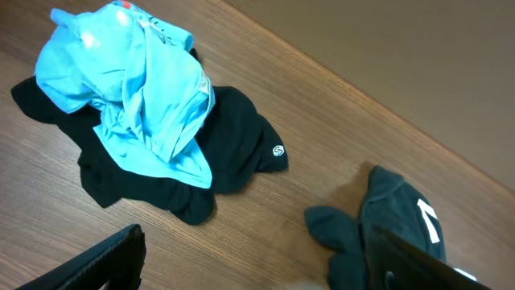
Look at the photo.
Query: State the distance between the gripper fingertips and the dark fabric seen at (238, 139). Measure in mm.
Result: Approximately 307 mm
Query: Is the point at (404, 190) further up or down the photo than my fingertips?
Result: Up
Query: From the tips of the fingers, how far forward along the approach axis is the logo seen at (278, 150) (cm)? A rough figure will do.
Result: Approximately 31 cm
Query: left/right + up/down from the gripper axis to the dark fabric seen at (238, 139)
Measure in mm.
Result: Left by 29 mm / down by 95 mm
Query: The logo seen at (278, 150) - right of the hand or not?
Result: Yes
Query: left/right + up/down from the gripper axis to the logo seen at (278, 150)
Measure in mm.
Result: Right by 33 mm / down by 123 mm
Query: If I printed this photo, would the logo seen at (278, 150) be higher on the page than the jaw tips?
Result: Yes
